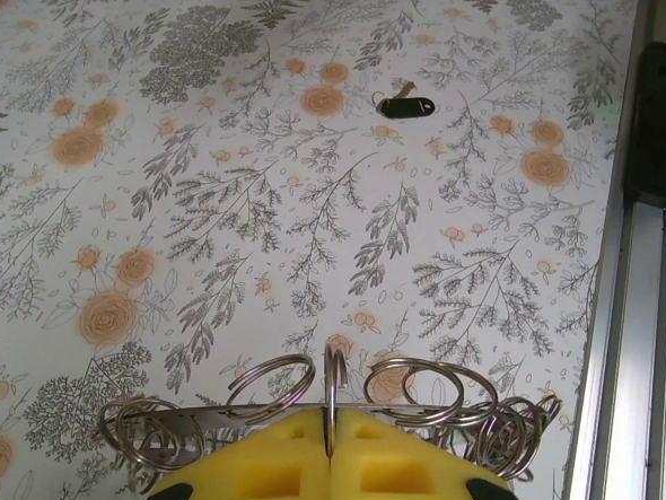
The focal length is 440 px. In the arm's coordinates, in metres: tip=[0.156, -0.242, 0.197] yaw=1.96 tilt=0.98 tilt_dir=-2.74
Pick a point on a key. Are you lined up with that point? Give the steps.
Key: pixel (405, 107)
Spot straight below the gripper: (335, 493)
Error right in the image ~ 0.071 m
Error up in the image ~ 0.308 m
Image right, in the arm's axes = (cos(yaw), sin(yaw)) = (cos(1.96), sin(1.96)) = (-0.379, 0.925)
Image up, in the arm's axes = (-sin(yaw), cos(yaw)) = (-0.925, -0.379)
Move = error right * image right + error up * image up = 0.071 * (-0.379, 0.925) + 0.308 * (-0.925, -0.379) = (-0.312, -0.051) m
Goal = tip + move = (0.156, -0.242) + (-0.312, -0.051) = (-0.156, -0.293) m
Length of the move = sqrt((-0.312)**2 + (-0.051)**2) = 0.316 m
Lined up (within 0.02 m)? 0.316 >= 0.02, so no
